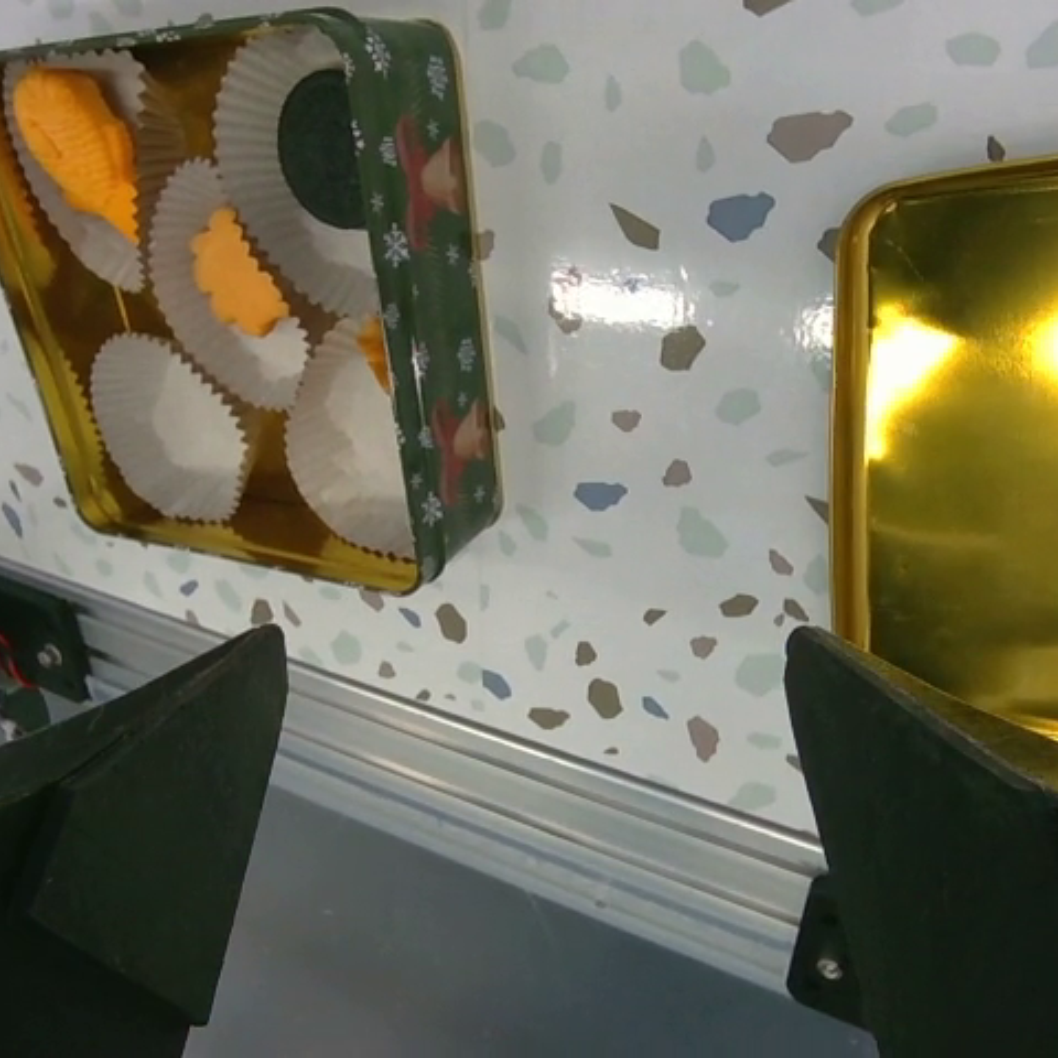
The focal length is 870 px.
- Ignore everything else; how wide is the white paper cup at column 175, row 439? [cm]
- 7.7 cm.
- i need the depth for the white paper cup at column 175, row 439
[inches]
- 13.8 in.
